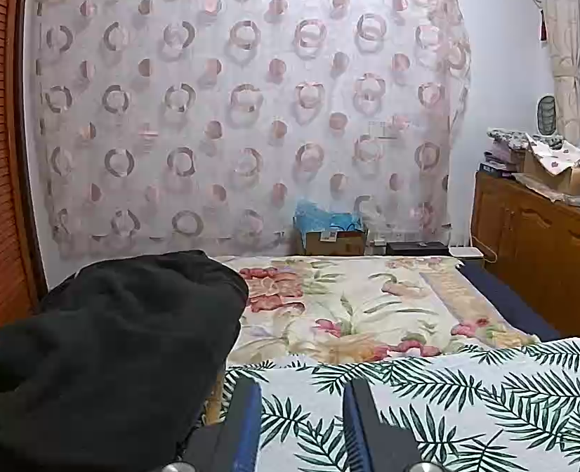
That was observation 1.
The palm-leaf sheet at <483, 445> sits 0.342 m from the camera.
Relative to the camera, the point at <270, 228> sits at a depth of 2.244 m.
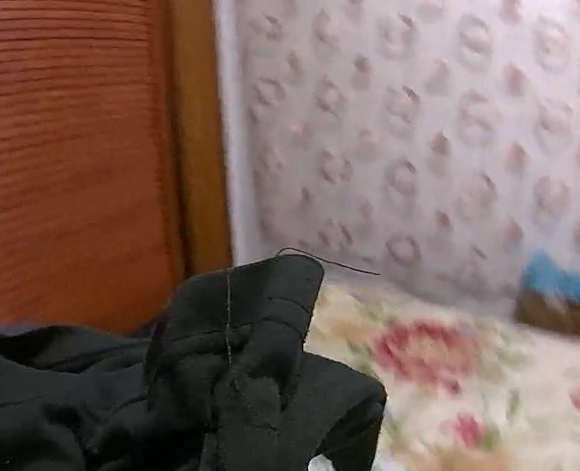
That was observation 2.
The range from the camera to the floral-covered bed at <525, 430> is 0.774 m.
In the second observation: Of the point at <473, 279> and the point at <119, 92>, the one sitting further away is the point at <473, 279>.
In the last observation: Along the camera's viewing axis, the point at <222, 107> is 2.232 m out.
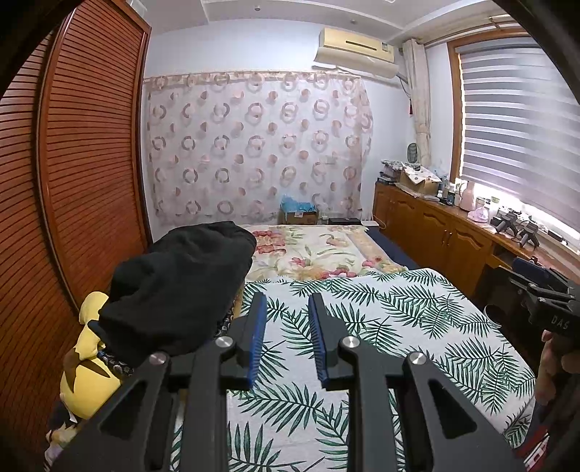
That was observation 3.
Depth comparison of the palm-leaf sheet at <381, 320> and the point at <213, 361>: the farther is the palm-leaf sheet at <381, 320>.
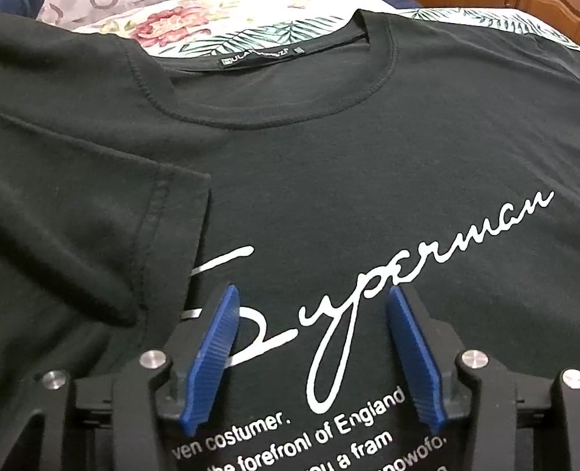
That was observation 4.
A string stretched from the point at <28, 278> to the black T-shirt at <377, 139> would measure 0.172 m.
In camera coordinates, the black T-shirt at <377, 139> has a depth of 0.172 m.
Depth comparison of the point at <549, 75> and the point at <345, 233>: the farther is the point at <549, 75>.
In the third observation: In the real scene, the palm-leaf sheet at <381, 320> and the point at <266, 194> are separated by 1.916 m, point to point.
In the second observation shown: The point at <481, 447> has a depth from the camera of 0.736 m.
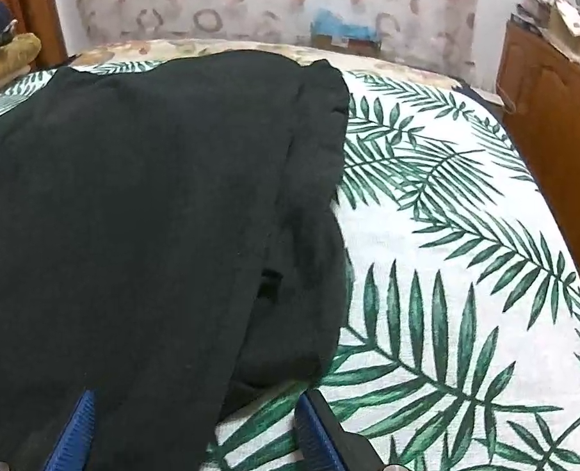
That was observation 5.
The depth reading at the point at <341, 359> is 0.141 m.
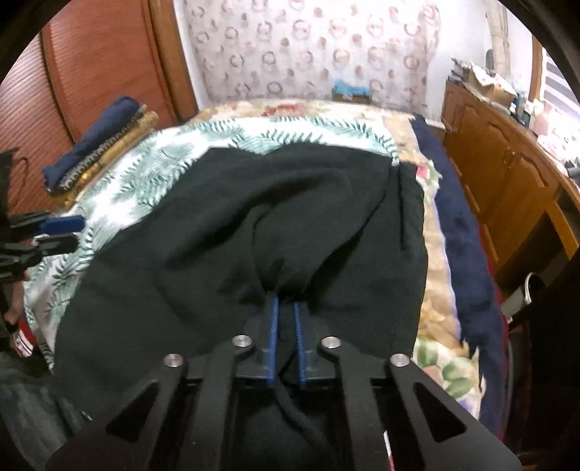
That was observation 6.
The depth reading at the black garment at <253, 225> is 0.153 m.
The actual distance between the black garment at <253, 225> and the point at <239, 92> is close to 2.301 m.
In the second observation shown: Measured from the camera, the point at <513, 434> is 0.768 m away.
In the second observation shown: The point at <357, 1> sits 1.853 m from the camera.
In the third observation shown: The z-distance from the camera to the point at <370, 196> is 2.332 m.
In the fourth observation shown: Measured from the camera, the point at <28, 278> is 0.107 m away.
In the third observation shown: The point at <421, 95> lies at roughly 1.588 m from the camera.
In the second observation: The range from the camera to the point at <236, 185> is 2.392 m.
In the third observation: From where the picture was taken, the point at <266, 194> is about 2.148 m away.
